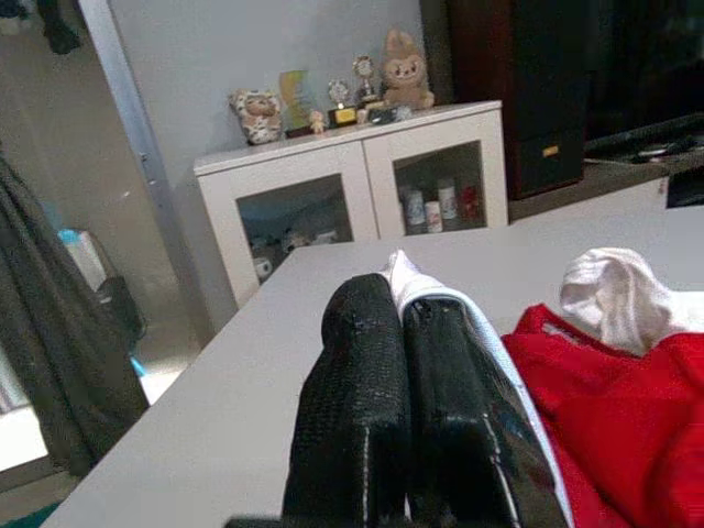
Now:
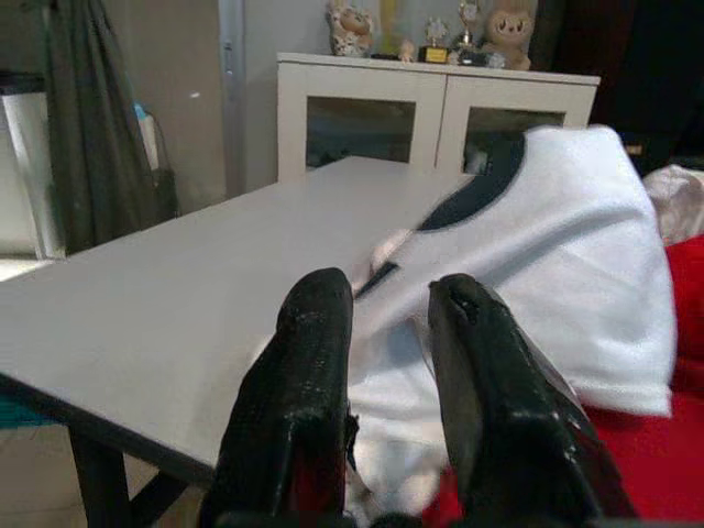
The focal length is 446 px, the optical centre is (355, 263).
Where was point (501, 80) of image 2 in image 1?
[412, 130]
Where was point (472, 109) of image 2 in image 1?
[394, 162]
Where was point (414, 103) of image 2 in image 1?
[339, 174]
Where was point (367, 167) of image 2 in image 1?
[314, 261]
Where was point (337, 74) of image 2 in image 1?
[257, 170]
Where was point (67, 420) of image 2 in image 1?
out of view
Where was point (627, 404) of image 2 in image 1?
out of view
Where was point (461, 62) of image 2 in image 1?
[371, 121]
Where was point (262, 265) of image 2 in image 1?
[243, 461]
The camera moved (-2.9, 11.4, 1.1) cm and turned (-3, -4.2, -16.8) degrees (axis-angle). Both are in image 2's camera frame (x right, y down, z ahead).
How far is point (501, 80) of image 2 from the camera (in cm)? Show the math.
In image 1: (412, 130)
Lens distortion: small
Corrected for the turn = (412, 130) rotated by (3, 4.2, 16.8) degrees = (487, 130)
Parallax in y = 130 - 80 = 50 px
Pixels from centre = 130 - 263 = -133 px
Depth = (focal length * move down - pixels from centre * move ahead) / parallax = (446 * 11.4 - (-133) * 1.1) / 50 = (5084.4 - (-146.3)) / 50 = 5230.7 / 50 = 104.6 cm
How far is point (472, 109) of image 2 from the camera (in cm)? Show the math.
In image 1: (394, 162)
Lens distortion: small
Corrected for the turn = (394, 162) rotated by (3, 4.2, 16.8) degrees = (459, 157)
Parallax in y = 157 - 109 = 48 px
Pixels from centre = 157 - 263 = -106 px
Depth = (focal length * move down - pixels from centre * move ahead) / parallax = (446 * 11.4 - (-106) * 1.1) / 48 = (5084.4 - (-116.6)) / 48 = 5201 / 48 = 108.4 cm
